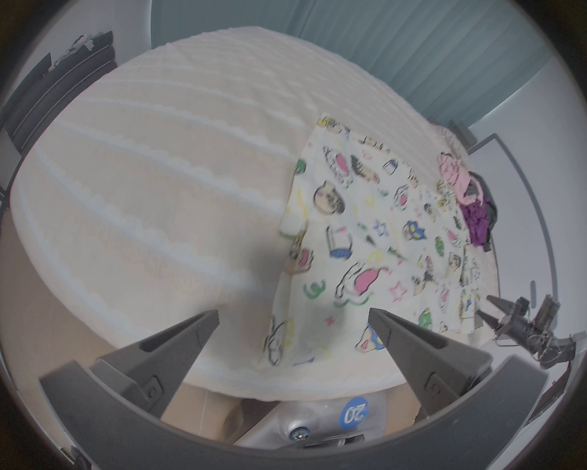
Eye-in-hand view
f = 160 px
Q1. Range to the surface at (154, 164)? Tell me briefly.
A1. I'd say 13cm.

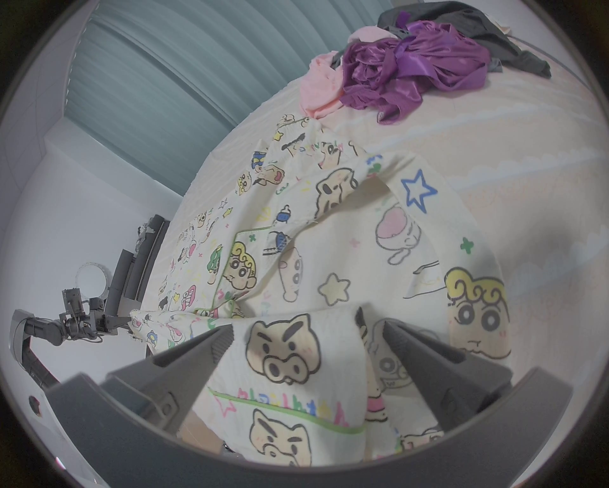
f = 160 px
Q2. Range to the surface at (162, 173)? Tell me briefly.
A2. I'd say 167cm.

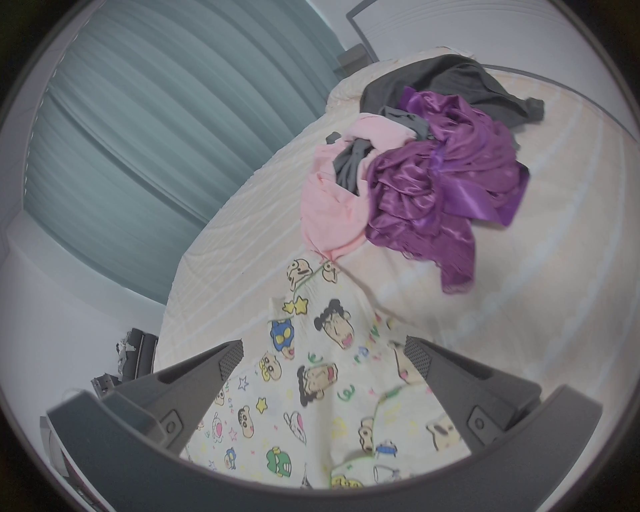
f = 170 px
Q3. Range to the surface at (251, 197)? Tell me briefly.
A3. I'd say 69cm.

